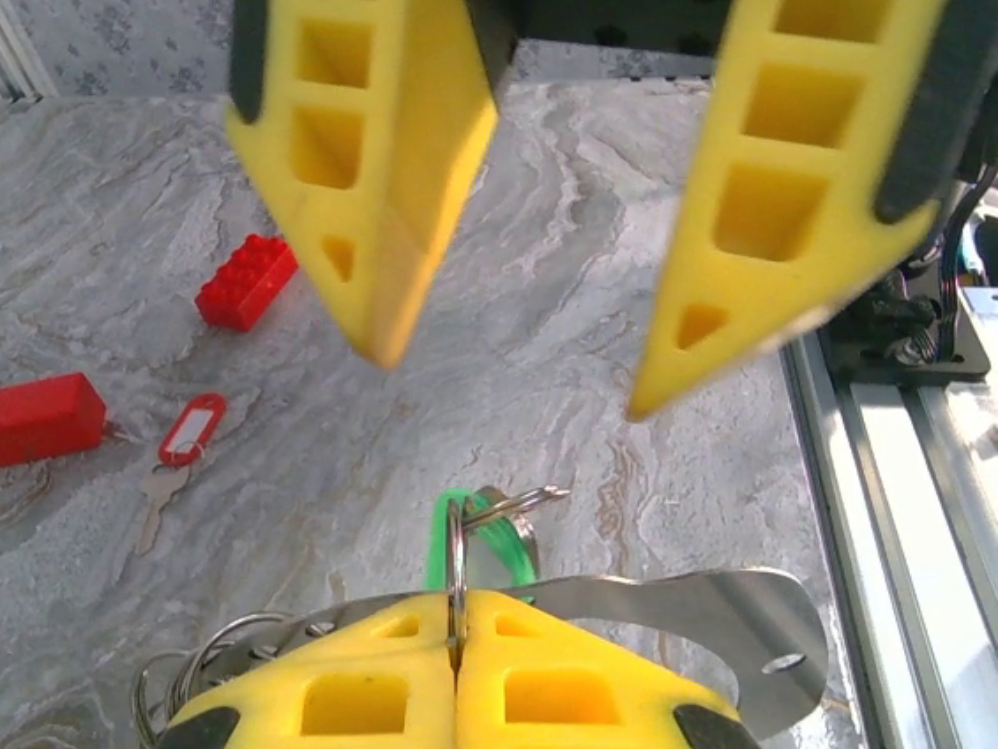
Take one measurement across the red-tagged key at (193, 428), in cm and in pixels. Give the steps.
Real size: about 4.7 cm
Edge pixels: (169, 466), (217, 394)
Size in the image = sqrt((217 - 169)^2 + (466 - 394)^2) = 87 px
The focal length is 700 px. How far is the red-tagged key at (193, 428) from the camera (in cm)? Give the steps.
Depth = focal length * real size / size in the image = 700 * 4.7 / 87 = 37.8 cm
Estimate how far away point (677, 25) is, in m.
0.13
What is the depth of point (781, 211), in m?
0.08
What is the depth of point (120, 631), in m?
0.29
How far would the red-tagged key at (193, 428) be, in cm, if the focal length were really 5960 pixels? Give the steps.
Depth = focal length * real size / size in the image = 5960 * 4.7 / 87 = 322.0 cm
